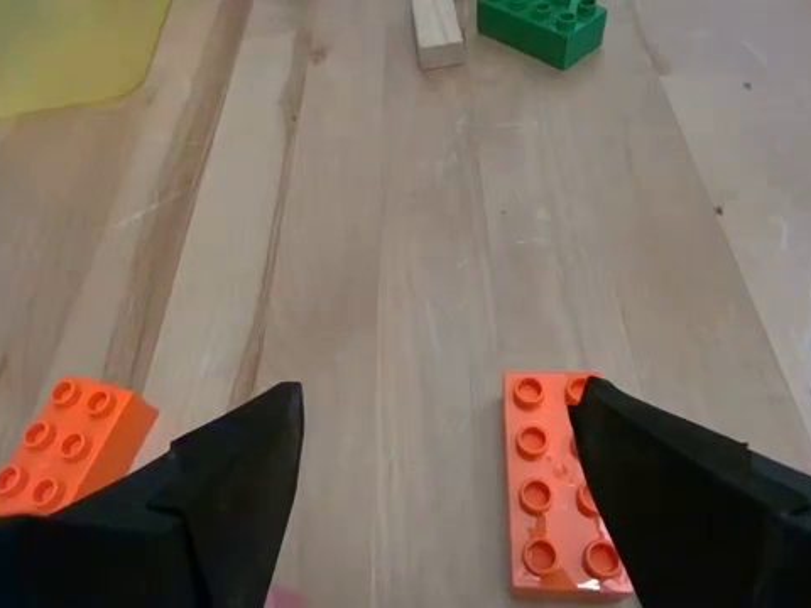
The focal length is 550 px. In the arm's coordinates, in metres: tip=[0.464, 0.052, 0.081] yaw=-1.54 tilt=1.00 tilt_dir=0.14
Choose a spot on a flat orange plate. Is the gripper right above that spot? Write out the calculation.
Flat orange plate: pixel (558, 490)
Spot straight below the gripper: (469, 514)
Error right in the image ~ 0.026 m
Error up in the image ~ 0.000 m
Image right, in the arm's axes = (cos(yaw), sin(yaw)) = (cos(-1.54), sin(-1.54)) = (0.031, -1.000)
Image up, in the arm's axes = (-sin(yaw), cos(yaw)) = (1.000, 0.031)
Move = error right * image right + error up * image up = 0.026 * (0.031, -1.000) + 0.000 * (1.000, 0.031) = (0.001, -0.026) m
New position = tip + move = (0.464, 0.052) + (0.001, -0.026) = (0.465, 0.026) m
Distance to move = sqrt(0.001**2 + (-0.026)**2) = 0.026 m
Lined up (within 0.02 m)? 0.026 >= 0.02, so no
